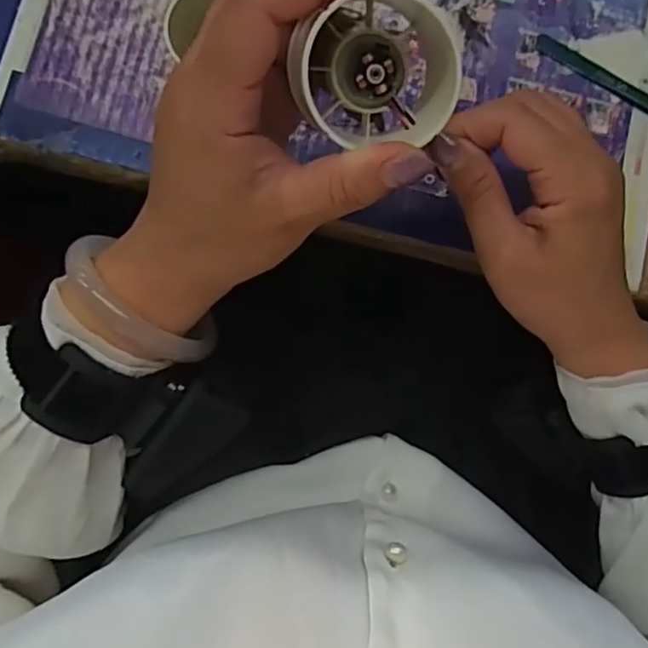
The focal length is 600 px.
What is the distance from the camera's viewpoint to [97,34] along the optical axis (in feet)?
1.107

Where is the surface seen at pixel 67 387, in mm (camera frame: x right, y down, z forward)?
(-98, 25, 257)

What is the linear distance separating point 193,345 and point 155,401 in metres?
0.034

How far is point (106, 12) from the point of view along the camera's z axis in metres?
0.339

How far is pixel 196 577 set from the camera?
223 mm

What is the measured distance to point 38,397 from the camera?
259 millimetres

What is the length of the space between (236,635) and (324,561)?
4.4 centimetres

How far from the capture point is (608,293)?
0.232 m

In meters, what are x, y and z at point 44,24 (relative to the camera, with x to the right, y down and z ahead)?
(-0.144, -0.160, 0.338)

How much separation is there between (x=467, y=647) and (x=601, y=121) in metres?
0.284

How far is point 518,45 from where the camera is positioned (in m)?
0.332

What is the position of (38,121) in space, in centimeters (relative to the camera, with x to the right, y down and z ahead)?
(-14.4, -10.6, 33.3)

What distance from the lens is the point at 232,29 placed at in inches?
7.27

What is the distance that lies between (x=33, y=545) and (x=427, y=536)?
169mm

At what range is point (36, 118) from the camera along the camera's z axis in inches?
13.14

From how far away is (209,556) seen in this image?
0.759ft

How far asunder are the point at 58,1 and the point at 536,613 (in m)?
0.378
